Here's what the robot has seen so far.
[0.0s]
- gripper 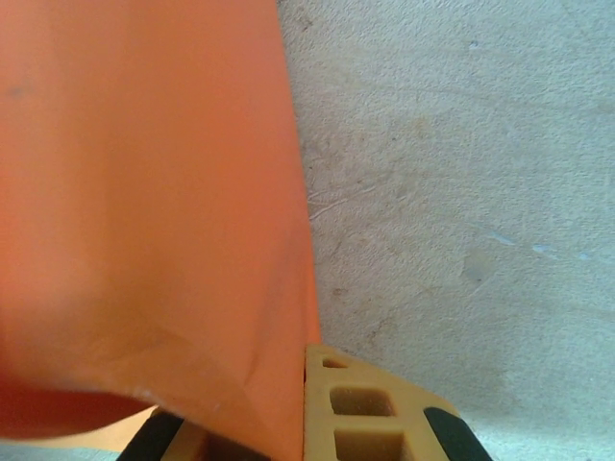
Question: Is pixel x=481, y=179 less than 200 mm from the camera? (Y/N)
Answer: Y

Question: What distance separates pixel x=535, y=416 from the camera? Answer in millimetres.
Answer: 92 mm

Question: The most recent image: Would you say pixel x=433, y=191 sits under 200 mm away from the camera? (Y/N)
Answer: Y

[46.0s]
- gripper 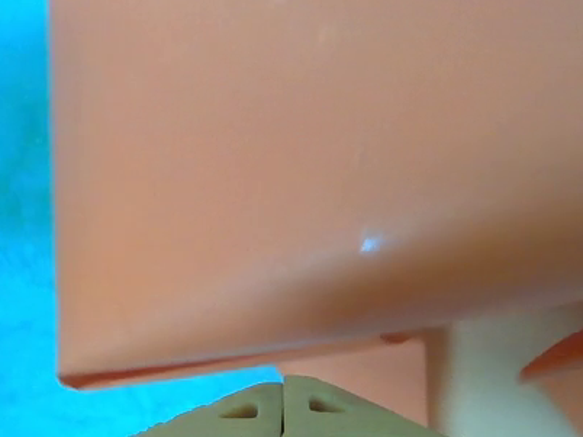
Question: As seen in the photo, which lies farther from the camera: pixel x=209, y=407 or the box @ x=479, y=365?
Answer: the box @ x=479, y=365

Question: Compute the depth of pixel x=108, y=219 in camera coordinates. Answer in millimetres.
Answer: 119 mm

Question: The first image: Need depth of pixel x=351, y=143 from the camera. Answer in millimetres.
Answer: 93 mm

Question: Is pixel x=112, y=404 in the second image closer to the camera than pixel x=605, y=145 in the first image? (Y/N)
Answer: N

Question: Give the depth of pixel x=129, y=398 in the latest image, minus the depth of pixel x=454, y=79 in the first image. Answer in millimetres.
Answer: 126 mm

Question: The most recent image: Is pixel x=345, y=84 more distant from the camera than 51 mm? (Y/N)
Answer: Y

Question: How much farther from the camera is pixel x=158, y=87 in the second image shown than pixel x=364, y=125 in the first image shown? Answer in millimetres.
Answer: 23 mm

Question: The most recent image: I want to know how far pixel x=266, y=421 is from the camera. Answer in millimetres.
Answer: 77 mm

